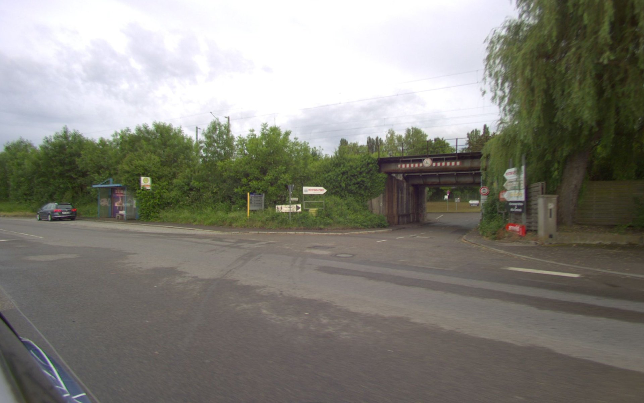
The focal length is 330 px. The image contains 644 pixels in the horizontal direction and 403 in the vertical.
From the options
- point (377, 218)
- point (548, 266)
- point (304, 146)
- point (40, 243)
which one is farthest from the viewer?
point (377, 218)

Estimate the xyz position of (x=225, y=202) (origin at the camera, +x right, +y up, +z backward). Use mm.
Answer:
(-6687, -111, -24505)

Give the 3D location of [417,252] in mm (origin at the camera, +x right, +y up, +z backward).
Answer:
(3022, -1529, -10070)

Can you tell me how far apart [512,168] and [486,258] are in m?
7.51

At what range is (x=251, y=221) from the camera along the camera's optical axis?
2080 centimetres

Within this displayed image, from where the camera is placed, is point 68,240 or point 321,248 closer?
point 321,248

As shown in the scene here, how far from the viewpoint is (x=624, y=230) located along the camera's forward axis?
11.9 meters

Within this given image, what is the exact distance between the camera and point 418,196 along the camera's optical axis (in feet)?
127

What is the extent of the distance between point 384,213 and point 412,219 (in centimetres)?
980

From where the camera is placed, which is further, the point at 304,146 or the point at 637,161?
the point at 304,146

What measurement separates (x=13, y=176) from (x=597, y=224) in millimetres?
56221

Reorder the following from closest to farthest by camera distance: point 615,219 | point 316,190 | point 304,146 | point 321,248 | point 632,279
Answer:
point 632,279 → point 321,248 → point 615,219 → point 316,190 → point 304,146

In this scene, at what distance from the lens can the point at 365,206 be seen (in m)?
26.9

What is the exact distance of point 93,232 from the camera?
17119mm

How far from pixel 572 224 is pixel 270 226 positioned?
1467 centimetres

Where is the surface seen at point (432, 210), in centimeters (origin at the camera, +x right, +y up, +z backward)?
(2197, -191, -6340)

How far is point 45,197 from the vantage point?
3899 cm

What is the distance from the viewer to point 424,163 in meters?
25.4

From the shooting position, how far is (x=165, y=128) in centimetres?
3063

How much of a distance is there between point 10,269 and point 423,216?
39.0 metres

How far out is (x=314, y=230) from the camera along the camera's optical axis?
20.3 meters

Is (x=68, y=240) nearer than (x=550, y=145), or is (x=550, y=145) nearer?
(x=68, y=240)

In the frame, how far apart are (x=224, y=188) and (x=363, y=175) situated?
10.9 meters
